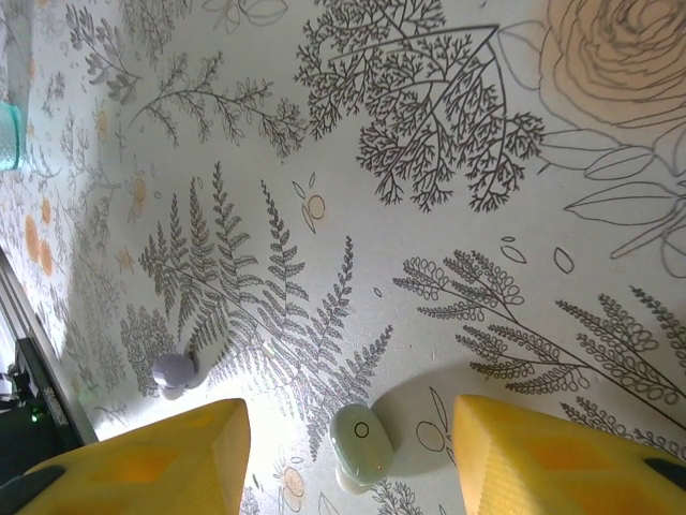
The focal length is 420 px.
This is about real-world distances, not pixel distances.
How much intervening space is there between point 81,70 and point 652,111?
0.286 m

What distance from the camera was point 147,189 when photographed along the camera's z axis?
20.5 centimetres

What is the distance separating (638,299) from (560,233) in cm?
1.9

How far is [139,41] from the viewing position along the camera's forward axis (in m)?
0.196

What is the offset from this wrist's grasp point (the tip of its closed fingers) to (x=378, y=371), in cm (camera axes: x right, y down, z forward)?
(0.8, -0.3, 2.8)

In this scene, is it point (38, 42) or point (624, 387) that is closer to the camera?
point (624, 387)

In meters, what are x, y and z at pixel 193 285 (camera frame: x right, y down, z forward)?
(-0.068, 0.013, 0.185)

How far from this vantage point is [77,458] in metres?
0.067

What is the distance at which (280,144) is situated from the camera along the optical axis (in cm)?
13.9

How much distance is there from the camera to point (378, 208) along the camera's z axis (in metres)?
0.115

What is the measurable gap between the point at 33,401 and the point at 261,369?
305 mm

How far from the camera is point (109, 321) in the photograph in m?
0.256

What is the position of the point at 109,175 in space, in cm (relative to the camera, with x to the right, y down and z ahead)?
(-13.3, -4.6, 23.4)

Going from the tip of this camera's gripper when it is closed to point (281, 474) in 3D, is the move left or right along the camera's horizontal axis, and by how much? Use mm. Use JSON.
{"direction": "left", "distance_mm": 26}

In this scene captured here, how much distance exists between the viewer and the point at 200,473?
0.212ft

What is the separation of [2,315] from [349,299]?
528 mm

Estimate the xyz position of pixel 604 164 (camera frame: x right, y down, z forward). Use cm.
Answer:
(5.0, -1.8, 8.0)

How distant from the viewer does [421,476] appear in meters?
0.115

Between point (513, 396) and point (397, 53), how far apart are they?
89 millimetres

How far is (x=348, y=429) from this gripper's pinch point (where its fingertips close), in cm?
2.6

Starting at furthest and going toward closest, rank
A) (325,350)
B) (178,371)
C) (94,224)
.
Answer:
1. (94,224)
2. (178,371)
3. (325,350)

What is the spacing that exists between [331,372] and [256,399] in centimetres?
4.5

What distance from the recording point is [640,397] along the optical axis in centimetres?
7.9

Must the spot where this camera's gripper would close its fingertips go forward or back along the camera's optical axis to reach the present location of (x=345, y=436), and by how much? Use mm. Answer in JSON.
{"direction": "forward", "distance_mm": 23}

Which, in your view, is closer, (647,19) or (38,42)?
(647,19)

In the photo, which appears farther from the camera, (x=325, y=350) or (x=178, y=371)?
(x=178, y=371)

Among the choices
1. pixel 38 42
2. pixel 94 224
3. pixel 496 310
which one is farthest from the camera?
pixel 38 42
